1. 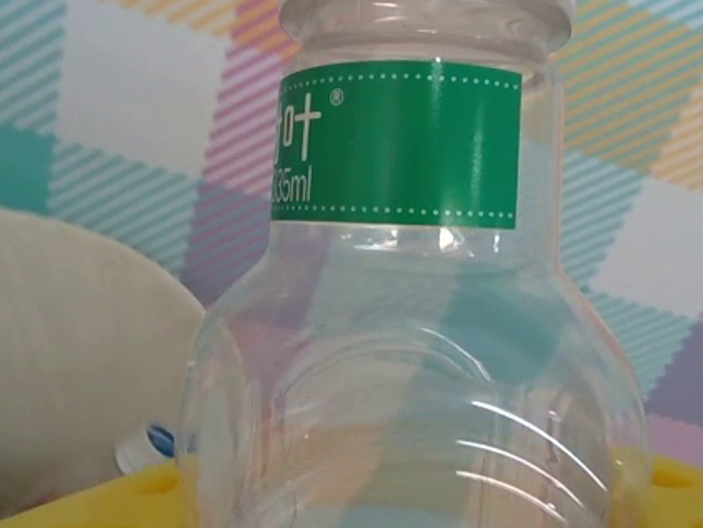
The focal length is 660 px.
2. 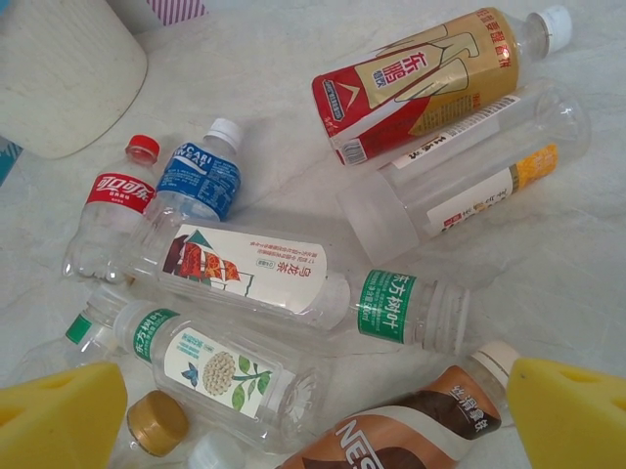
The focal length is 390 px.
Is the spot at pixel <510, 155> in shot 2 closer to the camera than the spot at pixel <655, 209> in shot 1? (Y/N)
Y.
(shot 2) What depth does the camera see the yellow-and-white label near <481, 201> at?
23.6 cm.
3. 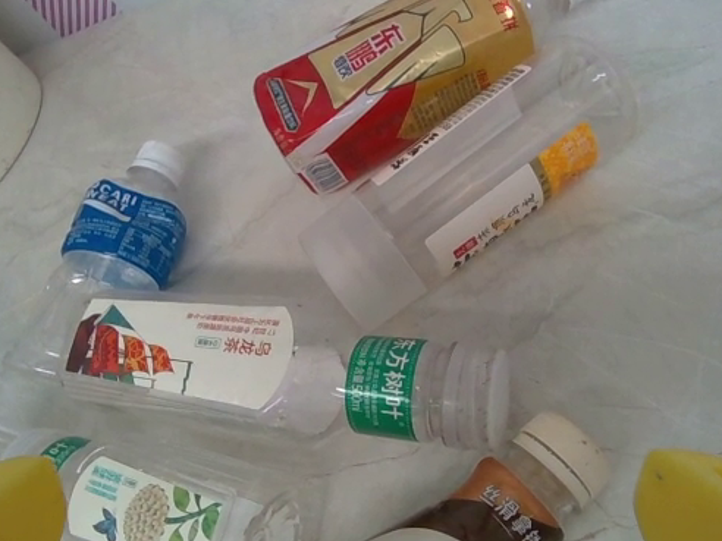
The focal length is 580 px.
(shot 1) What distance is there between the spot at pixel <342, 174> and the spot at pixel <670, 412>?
49.1 cm.
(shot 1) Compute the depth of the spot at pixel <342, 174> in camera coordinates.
8.0 cm.
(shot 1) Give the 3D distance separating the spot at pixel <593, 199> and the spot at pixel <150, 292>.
27.5 cm.
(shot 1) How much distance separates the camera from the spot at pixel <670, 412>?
48.7 cm.
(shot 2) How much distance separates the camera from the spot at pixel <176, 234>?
27.2 cm.
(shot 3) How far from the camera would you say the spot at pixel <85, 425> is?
33.2 cm.
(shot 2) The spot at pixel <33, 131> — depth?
46.5 cm.
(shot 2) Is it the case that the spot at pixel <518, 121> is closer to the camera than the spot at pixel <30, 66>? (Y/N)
Y.
